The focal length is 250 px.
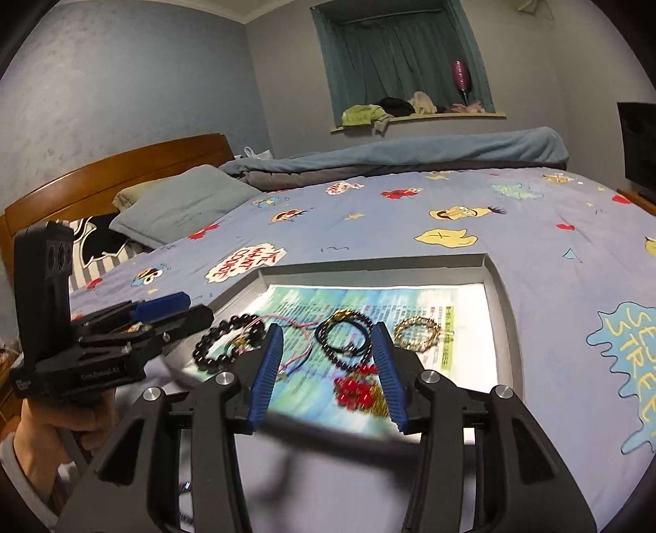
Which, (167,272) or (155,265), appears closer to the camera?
(167,272)

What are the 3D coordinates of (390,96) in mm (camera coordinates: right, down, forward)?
(713, -1872, 2217)

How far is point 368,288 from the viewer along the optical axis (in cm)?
28.5

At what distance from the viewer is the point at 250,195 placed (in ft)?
3.973

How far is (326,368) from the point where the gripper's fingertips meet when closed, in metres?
0.076

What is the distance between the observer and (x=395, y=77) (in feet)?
6.849

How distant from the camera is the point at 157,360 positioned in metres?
0.248

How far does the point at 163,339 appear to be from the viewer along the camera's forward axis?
128mm

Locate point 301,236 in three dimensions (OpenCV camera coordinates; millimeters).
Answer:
(-51, -70, 537)

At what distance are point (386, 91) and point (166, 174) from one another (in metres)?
2.340

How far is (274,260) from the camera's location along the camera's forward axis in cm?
44.4

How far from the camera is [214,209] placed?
3.206 ft

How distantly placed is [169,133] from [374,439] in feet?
6.164

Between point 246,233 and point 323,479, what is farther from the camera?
point 246,233

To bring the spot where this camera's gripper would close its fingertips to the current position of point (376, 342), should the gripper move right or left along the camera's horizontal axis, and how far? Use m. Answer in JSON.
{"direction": "right", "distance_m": 0.022}

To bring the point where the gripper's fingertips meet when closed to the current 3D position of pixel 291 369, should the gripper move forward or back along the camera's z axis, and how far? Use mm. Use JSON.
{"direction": "forward", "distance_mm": 71}

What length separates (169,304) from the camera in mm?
195

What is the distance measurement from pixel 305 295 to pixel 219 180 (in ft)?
3.739

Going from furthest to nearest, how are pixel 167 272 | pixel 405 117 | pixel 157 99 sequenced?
pixel 405 117 > pixel 157 99 > pixel 167 272

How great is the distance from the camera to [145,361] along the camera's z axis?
0.110 metres

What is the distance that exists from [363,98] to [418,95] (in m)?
0.600

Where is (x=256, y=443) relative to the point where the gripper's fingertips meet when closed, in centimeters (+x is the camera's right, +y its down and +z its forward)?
(-4.7, 8.1, 0.6)

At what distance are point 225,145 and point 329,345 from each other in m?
1.963

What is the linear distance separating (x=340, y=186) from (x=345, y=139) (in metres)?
1.478

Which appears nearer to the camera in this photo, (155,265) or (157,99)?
(155,265)

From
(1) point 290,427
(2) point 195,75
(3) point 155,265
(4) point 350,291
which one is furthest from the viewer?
(2) point 195,75

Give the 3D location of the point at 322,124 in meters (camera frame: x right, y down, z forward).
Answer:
(-0.024, -1.366, 2.111)
